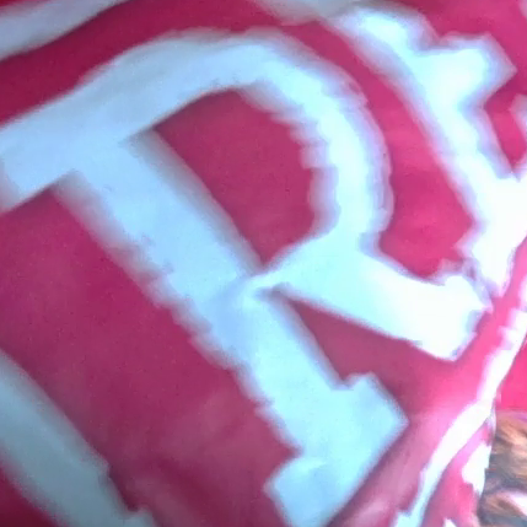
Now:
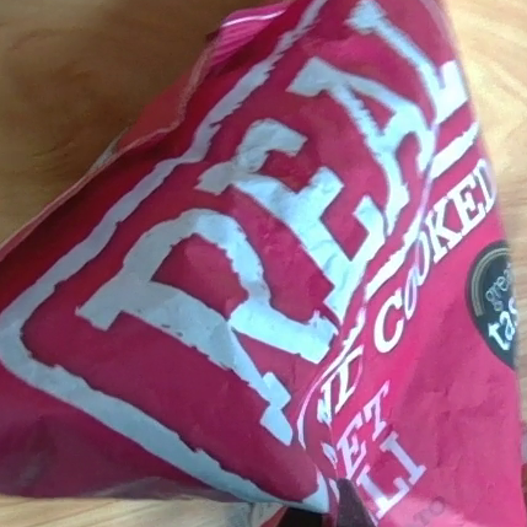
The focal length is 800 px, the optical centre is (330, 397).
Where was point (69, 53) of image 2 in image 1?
out of view
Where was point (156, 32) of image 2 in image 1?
out of view
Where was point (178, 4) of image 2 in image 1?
out of view
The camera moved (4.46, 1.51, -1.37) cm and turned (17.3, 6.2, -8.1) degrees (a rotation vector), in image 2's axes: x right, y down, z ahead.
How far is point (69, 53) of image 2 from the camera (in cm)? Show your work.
Match in image 1: out of view, so can't triangulate
Depth by eye ~ 16.2 cm
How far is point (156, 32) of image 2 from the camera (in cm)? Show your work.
Match in image 1: out of view, so can't triangulate
Depth by eye ~ 17.5 cm
